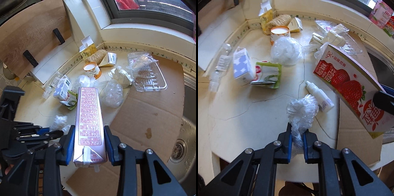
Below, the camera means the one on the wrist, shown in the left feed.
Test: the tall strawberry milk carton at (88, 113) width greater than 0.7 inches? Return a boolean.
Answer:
true
